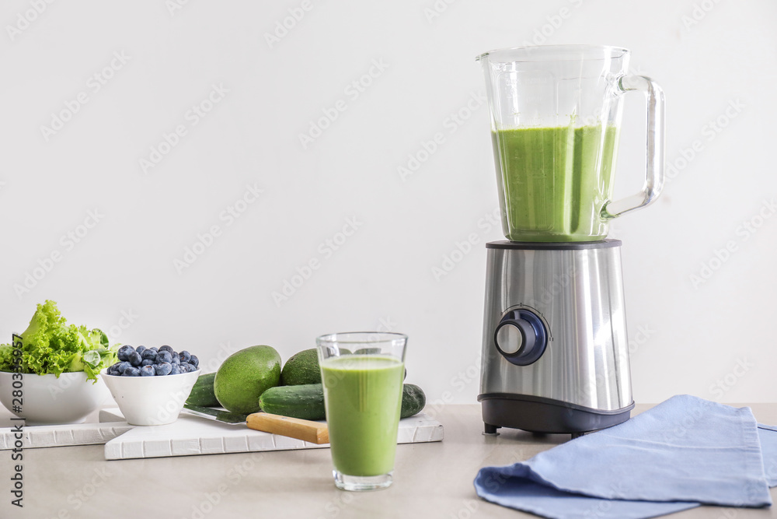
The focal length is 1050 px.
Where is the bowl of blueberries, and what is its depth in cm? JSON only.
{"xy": [151, 383], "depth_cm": 105.5}
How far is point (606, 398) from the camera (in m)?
1.036
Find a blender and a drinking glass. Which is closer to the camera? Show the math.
Blender: pixel (561, 238), depth ≈ 106.6 cm
Drinking glass: pixel (363, 405), depth ≈ 90.8 cm
Compare the depths: 90.8 < 106.6
Answer: drinking glass
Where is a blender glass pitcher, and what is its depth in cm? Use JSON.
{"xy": [564, 138], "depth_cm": 105.7}
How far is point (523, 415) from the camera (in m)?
1.044
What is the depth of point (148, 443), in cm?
100.1
